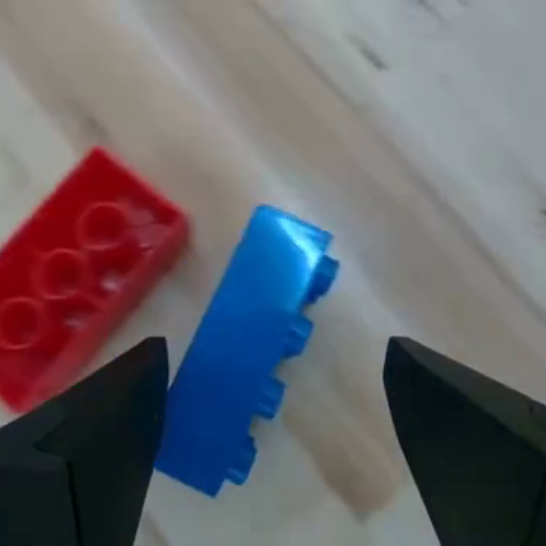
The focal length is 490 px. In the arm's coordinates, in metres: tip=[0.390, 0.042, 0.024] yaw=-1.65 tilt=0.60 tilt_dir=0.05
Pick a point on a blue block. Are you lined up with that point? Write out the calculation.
Blue block: at (249, 342)
Going straight down, the gripper lands at: (279, 359)
Offset right in the picture: about -0.006 m
Offset up in the picture: about 0.004 m
Picture right, in the arm's axes = (cos(yaw), sin(yaw)) = (cos(-1.65), sin(-1.65)) = (-0.079, -0.997)
Picture up, in the arm's axes = (-sin(yaw), cos(yaw)) = (0.997, -0.079)
Move = offset right * picture right + offset up * picture up = -0.006 * (-0.079, -0.997) + 0.004 * (0.997, -0.079) = (0.004, 0.006) m
New position = tip + move = (0.390, 0.042) + (0.004, 0.006) = (0.394, 0.048) m
Distance to move = sqrt(0.004^2 + 0.006^2) = 0.007 m
Lined up (within 0.02 m)? 0.007 < 0.02, so yes
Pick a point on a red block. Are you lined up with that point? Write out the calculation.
Red block: at (58, 281)
Going straight down, the gripper lands at: (279, 359)
Offset right in the picture: about -0.055 m
Offset up in the picture: about 0.020 m
Picture right, in the arm's axes = (cos(yaw), sin(yaw)) = (cos(-1.65), sin(-1.65)) = (-0.079, -0.997)
Picture up, in the arm's axes = (-sin(yaw), cos(yaw)) = (0.997, -0.079)
Move = offset right * picture right + offset up * picture up = -0.055 * (-0.079, -0.997) + 0.020 * (0.997, -0.079) = (0.024, 0.053) m
New position = tip + move = (0.390, 0.042) + (0.024, 0.053) = (0.414, 0.095) m
Distance to move = sqrt(0.024^2 + 0.053^2) = 0.058 m
Lined up (within 0.02 m)? 0.058 >= 0.02, so no
